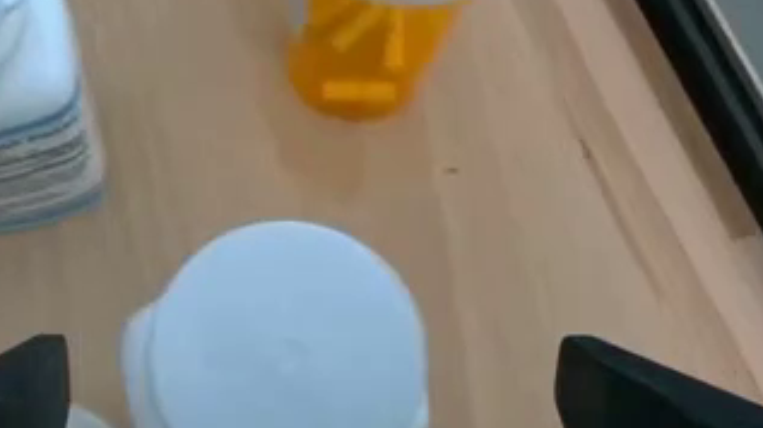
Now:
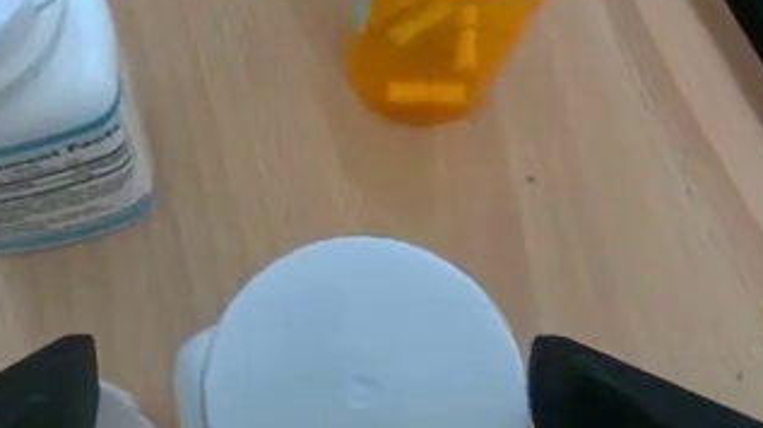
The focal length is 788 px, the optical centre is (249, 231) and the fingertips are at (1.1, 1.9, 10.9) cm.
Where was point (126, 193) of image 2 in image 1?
[81, 180]
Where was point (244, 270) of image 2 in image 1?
[187, 250]
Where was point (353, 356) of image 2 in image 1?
[280, 326]
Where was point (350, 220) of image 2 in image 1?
[284, 205]
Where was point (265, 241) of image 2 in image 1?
[207, 224]
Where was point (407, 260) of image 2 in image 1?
[327, 246]
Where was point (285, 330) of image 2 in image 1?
[219, 301]
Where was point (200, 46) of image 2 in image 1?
[151, 42]
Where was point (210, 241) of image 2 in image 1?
[156, 224]
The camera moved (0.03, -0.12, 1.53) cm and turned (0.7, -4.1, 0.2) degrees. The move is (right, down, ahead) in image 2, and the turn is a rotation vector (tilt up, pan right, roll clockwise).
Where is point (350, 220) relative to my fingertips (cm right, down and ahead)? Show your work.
In image 1: (284, 205)
Lens distortion: small
With the camera's turn undone = (284, 205) rotated by (-0.7, 4.1, -0.2) degrees = (341, 214)
Parallax in x = 341 − 350 = -9 px, too small to triangulate
Depth ≈ 19.0 cm
Right of the camera = (x − centre x) × depth / focal length = (350 − 249) × 19.0 / 788 = 2.4 cm
Down from the camera = (y − centre y) × depth / focal length = (220 − 231) × 19.0 / 788 = -0.3 cm
Offset = (right, down, depth) − fingertips = (2.4, -0.3, 19.0) − (1.1, 1.9, 10.9) = (1.3, -2.2, 8.1) cm
Between the fingers? no
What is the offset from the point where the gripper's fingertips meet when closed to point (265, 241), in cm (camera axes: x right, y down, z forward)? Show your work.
In image 1: (207, 224)
Lens distortion: small
With the camera's turn undone = (207, 224) rotated by (-0.7, 4.1, -0.2) degrees = (263, 234)
Parallax in y = 234 − 241 = -7 px, too small to triangulate
Depth ≈ 18.8 cm
Right of the camera = (x − centre x) × depth / focal length = (265 − 249) × 18.8 / 788 = 0.4 cm
Down from the camera = (y − centre y) × depth / focal length = (241 − 231) × 18.8 / 788 = 0.2 cm
Offset = (right, down, depth) − fingertips = (0.4, 0.2, 18.8) − (1.1, 1.9, 10.9) = (-0.7, -1.7, 7.9) cm
Between the fingers? no
